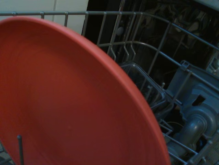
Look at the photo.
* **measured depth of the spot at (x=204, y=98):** 34 centimetres.
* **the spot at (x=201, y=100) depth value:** 35 centimetres.
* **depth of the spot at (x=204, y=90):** 34 centimetres.
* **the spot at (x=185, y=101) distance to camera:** 37 centimetres.
